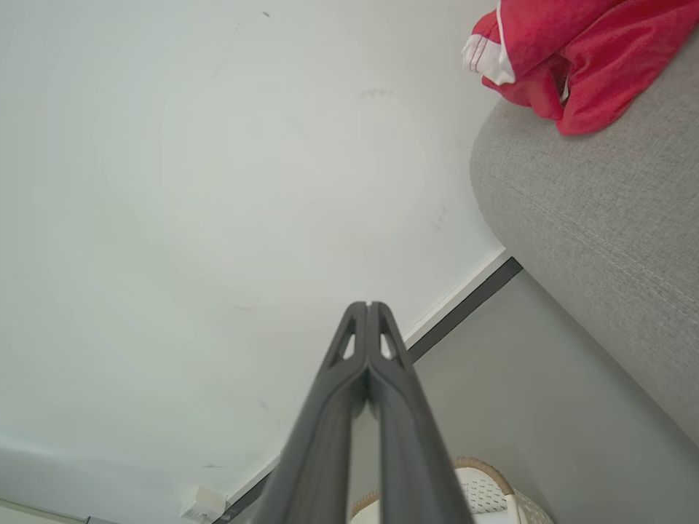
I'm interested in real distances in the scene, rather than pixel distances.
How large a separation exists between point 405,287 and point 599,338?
43.0cm

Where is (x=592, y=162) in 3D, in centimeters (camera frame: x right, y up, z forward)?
(16.8, 6.9, 23.5)

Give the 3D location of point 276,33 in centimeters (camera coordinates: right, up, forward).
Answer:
(-9.4, 29.6, 47.9)

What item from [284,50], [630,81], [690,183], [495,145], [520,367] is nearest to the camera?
[690,183]

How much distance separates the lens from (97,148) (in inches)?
20.73

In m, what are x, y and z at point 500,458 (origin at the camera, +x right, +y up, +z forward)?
(0.233, -0.304, 0.505)

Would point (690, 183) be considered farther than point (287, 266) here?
No

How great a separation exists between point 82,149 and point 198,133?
6.53 inches

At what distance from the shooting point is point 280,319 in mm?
694

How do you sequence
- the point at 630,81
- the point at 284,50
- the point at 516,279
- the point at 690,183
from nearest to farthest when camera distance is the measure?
the point at 690,183 → the point at 630,81 → the point at 284,50 → the point at 516,279

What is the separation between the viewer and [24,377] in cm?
70.7

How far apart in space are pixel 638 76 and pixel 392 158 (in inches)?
14.78

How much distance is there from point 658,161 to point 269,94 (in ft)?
1.53

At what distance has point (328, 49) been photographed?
492mm

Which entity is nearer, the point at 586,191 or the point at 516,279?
the point at 586,191

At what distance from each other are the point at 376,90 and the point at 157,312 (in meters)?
0.54

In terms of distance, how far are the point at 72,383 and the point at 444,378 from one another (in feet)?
2.51

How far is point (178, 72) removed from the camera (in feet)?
1.61

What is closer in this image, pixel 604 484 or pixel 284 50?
pixel 604 484

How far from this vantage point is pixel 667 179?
18.2 centimetres

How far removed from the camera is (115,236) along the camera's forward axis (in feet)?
1.93

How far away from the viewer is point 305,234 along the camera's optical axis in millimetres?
615

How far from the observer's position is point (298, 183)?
57.3cm
